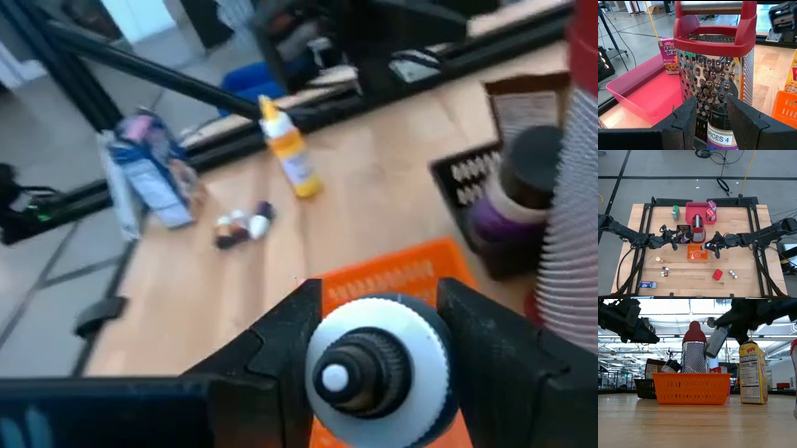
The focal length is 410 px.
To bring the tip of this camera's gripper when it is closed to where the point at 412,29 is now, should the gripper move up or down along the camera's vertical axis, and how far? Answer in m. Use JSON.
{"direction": "up", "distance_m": 0.132}

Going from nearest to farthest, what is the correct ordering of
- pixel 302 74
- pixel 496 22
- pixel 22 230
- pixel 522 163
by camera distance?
pixel 522 163
pixel 302 74
pixel 496 22
pixel 22 230

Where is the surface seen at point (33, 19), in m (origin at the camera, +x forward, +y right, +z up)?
(0.479, -0.294, 0.229)

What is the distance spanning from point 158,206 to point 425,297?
13.48 inches

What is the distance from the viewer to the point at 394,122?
19.92 inches

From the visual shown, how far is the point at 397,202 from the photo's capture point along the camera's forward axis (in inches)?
15.58

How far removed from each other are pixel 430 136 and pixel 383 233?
15.7 cm

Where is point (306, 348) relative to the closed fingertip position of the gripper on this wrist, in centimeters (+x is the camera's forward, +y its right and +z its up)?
(-2.8, -2.0, -0.5)

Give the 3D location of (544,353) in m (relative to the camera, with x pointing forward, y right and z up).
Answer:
(0.061, 0.039, -0.021)

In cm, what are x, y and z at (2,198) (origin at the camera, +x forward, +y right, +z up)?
(64.2, -44.1, 3.8)

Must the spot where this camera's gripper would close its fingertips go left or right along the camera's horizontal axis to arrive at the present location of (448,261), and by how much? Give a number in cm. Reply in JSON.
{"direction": "right", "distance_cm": 7.8}

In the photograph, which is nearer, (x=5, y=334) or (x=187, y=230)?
(x=187, y=230)

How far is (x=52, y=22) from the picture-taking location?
483 millimetres

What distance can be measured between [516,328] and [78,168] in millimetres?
3622

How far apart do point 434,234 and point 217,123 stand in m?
0.477

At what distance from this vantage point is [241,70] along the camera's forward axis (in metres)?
2.382

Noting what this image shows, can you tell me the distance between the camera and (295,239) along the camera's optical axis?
0.417 metres

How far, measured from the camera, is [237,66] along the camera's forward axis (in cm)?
338.3

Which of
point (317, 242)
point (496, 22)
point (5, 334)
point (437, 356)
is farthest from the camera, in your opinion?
point (5, 334)

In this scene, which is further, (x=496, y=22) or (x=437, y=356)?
(x=496, y=22)

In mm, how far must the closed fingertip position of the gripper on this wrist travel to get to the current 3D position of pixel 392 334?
30

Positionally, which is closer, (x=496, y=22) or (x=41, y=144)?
(x=496, y=22)

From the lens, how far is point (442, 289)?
3.73 inches

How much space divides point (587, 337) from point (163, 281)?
39.4cm

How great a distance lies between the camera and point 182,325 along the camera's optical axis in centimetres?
39.1

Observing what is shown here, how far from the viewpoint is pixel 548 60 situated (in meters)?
0.471

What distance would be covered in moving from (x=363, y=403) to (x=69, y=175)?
3576 mm
